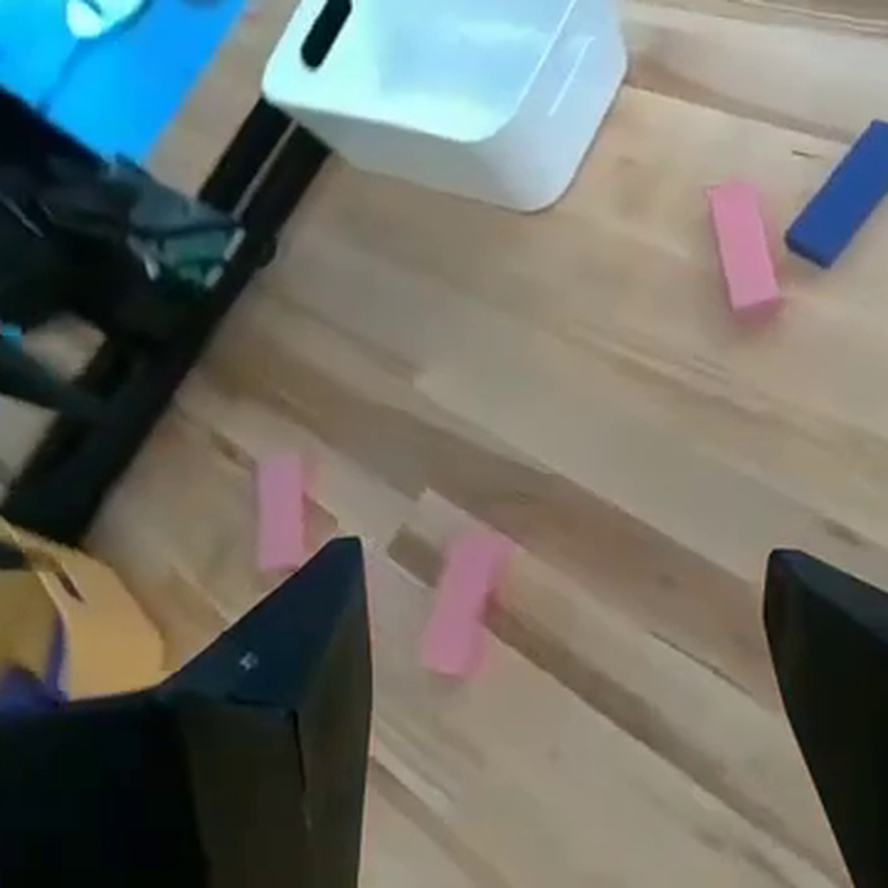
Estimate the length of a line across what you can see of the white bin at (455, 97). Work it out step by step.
Physical size: about 19.9 cm
Edge pixels: (275, 106), (608, 106)
Size in pixels = 608 - 275 = 333 px
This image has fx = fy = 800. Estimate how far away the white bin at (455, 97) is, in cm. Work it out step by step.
Distance from the camera = focal length * physical size / size in pixels = 800 * 19.9 / 333 = 47.8 cm
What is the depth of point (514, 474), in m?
0.432
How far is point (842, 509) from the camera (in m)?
0.361
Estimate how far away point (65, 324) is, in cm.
63.1
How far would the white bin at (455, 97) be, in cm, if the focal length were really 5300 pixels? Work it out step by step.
Distance from the camera = focal length * physical size / size in pixels = 5300 * 19.9 / 333 = 316.7 cm
